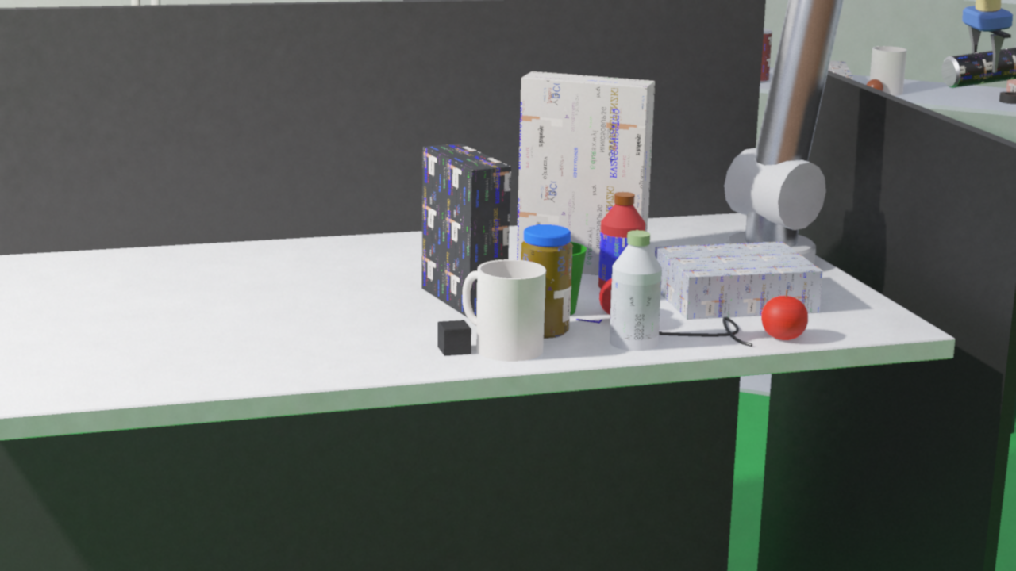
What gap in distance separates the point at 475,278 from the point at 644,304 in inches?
8.84

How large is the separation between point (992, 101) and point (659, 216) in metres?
1.376

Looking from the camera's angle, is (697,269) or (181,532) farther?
(181,532)

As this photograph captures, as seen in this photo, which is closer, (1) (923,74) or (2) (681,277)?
(2) (681,277)

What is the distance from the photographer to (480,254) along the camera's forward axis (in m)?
2.450

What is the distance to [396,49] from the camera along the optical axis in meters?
2.799

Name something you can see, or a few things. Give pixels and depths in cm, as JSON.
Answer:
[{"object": "bottle", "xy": [636, 296], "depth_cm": 233.7}]

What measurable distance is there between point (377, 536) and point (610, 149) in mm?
835

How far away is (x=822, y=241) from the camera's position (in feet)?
9.755

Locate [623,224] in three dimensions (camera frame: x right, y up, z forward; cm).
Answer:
(16.6, 8.7, 257.8)

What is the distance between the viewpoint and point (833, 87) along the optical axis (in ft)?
9.518

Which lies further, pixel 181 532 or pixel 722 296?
pixel 181 532

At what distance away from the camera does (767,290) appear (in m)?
2.507

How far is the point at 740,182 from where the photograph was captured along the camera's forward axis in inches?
107.29

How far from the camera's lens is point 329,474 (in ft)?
9.760

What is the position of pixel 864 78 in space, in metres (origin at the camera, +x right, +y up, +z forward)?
(0.855, 0.496, 4.291)

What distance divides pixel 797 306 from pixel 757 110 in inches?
27.66

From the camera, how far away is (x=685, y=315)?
2495mm
